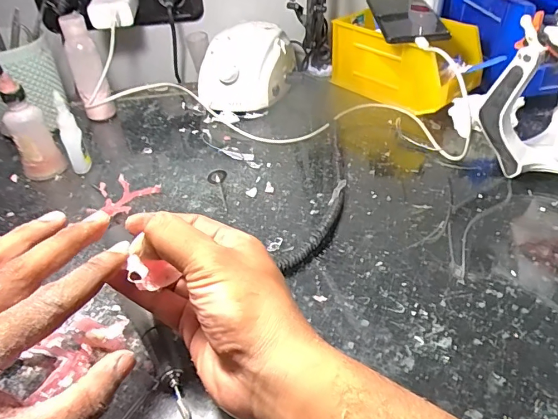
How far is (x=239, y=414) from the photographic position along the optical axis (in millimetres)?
218

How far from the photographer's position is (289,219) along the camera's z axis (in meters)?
0.415

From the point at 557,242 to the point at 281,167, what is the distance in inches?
10.52

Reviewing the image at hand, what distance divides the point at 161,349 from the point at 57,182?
27.2 cm

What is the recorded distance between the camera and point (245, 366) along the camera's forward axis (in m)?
0.209

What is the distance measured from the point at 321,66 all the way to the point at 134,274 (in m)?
0.492

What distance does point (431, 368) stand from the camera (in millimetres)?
296

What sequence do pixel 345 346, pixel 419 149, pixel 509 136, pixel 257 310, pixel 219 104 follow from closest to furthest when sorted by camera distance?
pixel 257 310 → pixel 345 346 → pixel 509 136 → pixel 419 149 → pixel 219 104

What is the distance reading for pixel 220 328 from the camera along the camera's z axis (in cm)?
21.2

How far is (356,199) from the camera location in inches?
16.96

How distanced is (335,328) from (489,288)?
128 millimetres

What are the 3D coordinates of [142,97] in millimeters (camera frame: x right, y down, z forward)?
(-192, -158, 624)

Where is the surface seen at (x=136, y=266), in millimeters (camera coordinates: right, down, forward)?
(-79, 32, 245)

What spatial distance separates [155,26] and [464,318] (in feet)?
1.834

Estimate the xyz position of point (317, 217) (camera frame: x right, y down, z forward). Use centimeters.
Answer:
(3.6, 0.7, 41.7)

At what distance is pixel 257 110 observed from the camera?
56.2cm

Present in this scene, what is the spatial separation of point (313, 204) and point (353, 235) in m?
0.056

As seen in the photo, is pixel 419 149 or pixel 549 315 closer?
pixel 549 315

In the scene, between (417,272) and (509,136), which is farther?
(509,136)

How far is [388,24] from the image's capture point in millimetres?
647

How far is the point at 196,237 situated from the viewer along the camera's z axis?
0.747ft

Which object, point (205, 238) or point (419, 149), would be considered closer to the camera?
point (205, 238)

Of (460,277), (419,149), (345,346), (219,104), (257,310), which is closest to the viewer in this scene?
(257,310)
